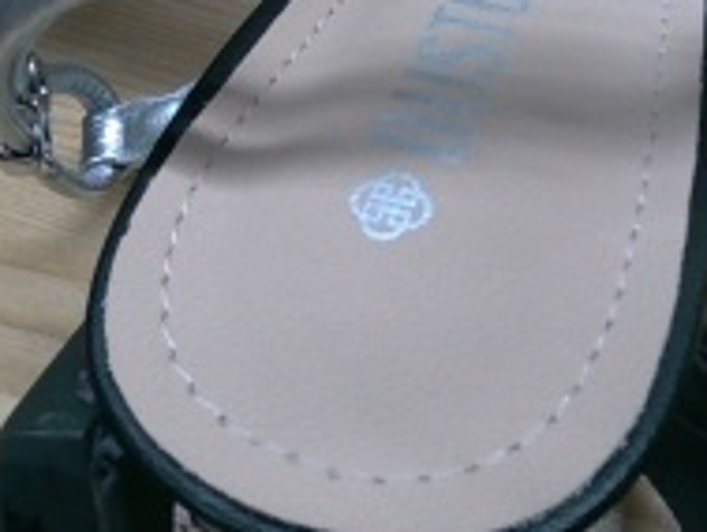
what depth is the point at 69,196 at
Use a full sentence.
Answer:
Along the camera's viewing axis, the point at 69,196 is 0.137 m out.
Let me know whether the point at 50,511 is farther from the camera than 0.05 m. Answer yes or no.
Answer:
yes
the point at 1,309 further than 0.09 m from cam
Answer yes or no.
Answer:
yes
